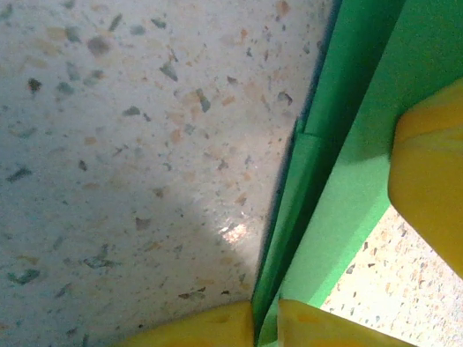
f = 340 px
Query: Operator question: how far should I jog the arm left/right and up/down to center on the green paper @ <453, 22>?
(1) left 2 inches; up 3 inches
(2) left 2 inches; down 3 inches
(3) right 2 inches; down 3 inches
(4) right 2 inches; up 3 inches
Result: (4)
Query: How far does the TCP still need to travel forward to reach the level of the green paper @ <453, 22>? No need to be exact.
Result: 1 inch.
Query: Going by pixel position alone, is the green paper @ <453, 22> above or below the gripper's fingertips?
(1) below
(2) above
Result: (2)
